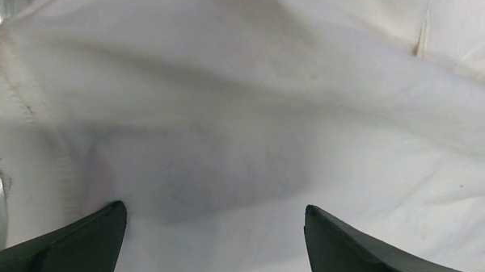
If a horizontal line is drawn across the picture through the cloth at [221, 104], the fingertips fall below it.
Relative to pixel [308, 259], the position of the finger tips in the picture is higher.
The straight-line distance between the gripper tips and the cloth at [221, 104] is 5 cm.
